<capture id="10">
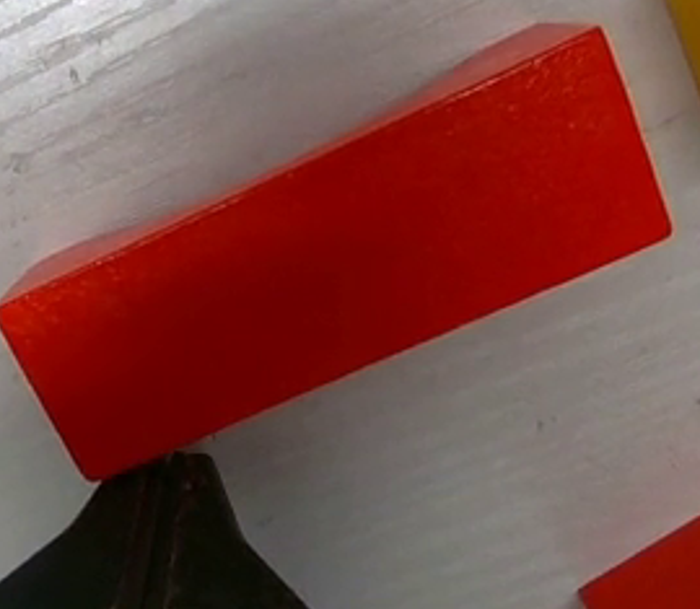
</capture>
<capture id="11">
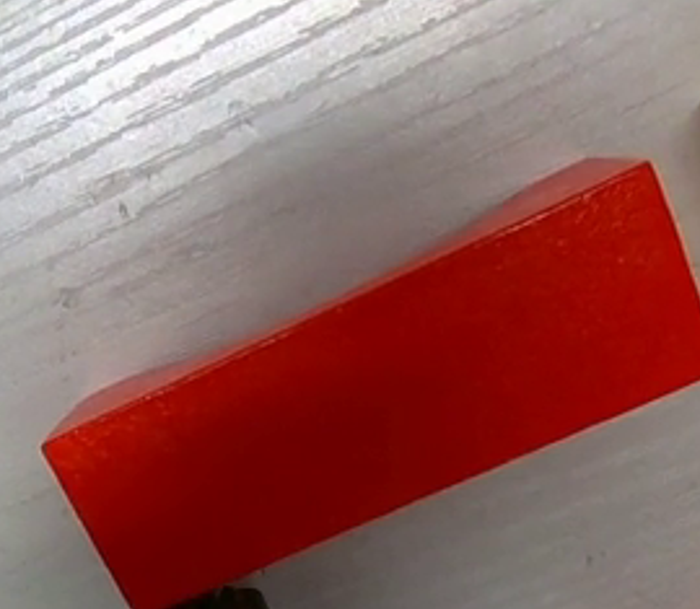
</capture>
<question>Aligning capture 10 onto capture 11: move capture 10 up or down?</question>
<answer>Down.</answer>
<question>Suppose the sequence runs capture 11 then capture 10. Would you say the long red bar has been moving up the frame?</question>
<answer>Yes.</answer>
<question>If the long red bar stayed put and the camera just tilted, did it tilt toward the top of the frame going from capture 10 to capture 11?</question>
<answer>Yes.</answer>
